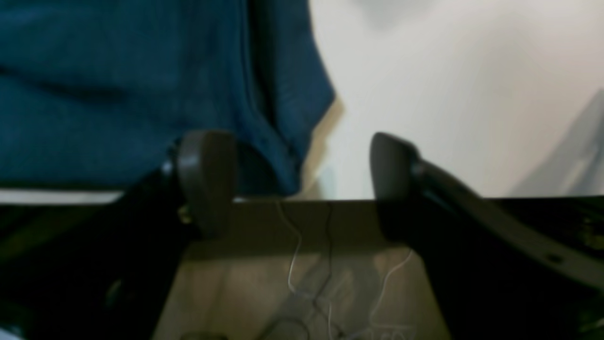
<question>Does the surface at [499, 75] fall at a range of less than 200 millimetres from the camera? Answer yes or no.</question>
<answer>yes</answer>
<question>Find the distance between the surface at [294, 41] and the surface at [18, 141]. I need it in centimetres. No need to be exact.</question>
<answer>12 centimetres</answer>
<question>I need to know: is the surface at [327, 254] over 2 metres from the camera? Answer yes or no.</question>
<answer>no</answer>
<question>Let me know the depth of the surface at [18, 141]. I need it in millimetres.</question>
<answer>104 millimetres</answer>
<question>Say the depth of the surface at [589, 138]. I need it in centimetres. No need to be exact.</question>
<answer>18 centimetres</answer>
